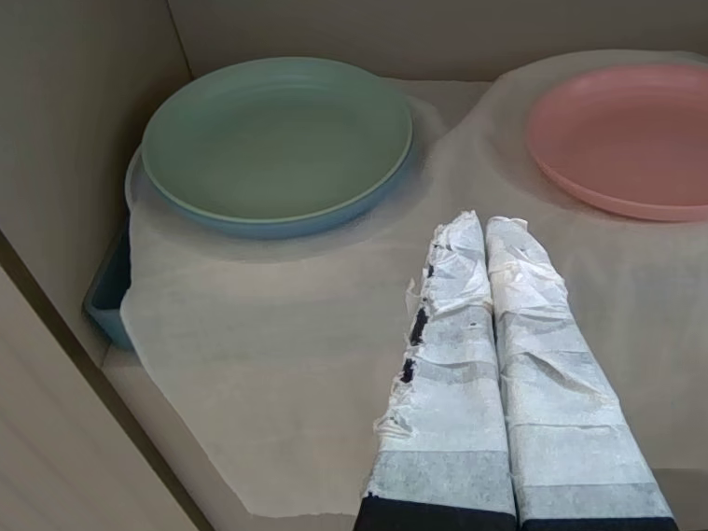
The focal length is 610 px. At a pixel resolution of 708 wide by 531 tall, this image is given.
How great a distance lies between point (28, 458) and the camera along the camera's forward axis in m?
0.50

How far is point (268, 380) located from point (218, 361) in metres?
0.04

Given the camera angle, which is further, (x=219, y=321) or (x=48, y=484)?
(x=48, y=484)

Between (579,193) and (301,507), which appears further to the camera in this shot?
(301,507)

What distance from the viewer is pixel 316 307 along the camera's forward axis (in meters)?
0.41

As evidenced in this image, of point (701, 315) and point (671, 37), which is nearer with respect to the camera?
point (701, 315)

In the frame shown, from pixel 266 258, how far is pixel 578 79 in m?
0.30

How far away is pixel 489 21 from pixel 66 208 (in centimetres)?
42.4

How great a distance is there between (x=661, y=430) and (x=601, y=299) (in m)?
0.13

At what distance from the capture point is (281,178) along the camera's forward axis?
458 mm

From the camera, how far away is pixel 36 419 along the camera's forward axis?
1.532ft

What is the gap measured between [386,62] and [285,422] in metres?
0.39

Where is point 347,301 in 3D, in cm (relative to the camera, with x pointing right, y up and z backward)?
(-0.3, -2.4, -40.2)

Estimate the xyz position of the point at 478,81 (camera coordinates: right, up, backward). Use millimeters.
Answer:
(129, 191, -617)

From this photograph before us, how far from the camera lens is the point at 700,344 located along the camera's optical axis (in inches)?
15.41

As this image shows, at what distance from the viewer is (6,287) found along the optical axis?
376 millimetres

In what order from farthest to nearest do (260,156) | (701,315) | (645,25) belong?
(645,25) → (260,156) → (701,315)

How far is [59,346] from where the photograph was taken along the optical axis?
1.348 feet

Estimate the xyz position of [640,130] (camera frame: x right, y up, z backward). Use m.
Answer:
(0.224, 0.106, -0.449)

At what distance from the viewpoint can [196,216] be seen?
41.5 centimetres

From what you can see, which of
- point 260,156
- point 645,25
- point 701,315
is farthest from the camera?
point 645,25

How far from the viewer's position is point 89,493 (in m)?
0.54

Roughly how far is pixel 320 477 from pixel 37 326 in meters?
0.25
